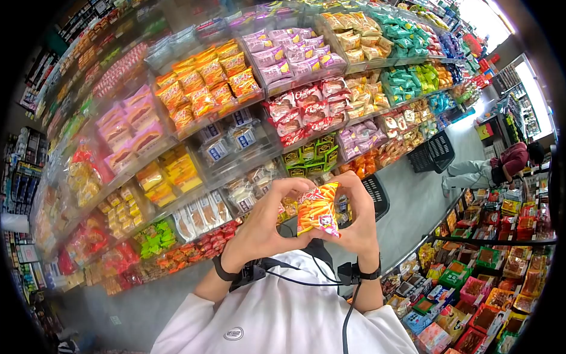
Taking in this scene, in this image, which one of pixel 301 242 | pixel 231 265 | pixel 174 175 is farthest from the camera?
pixel 174 175

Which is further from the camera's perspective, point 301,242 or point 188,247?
point 188,247

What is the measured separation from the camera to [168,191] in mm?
636

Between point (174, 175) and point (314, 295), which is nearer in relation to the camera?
point (314, 295)

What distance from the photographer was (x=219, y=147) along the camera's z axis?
68.6 cm

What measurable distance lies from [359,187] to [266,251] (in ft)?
0.554

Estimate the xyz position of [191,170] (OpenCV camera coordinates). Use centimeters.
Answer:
(-35.8, -2.9, 66.5)

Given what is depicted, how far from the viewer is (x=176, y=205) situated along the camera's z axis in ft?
2.316

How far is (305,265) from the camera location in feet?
1.692

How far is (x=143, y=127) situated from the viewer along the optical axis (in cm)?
43.8

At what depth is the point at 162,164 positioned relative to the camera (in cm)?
63.8

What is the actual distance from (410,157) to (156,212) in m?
2.427

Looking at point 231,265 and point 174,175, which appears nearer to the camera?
point 231,265

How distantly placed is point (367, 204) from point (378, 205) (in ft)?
4.330

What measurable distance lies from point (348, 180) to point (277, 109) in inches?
15.29

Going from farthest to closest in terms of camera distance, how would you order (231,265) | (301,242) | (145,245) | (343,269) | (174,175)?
(145,245)
(174,175)
(343,269)
(231,265)
(301,242)

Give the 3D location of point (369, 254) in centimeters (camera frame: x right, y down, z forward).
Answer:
(15.5, 13.6, 28.2)

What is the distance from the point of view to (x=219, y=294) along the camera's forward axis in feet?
1.116

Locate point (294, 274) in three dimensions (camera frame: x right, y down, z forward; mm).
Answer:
(31, 253, 438)

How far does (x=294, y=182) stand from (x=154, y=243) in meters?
0.866

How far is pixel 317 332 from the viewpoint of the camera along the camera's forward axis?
0.210 meters

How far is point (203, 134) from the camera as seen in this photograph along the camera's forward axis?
0.632 m

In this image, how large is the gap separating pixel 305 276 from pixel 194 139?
2.080 ft
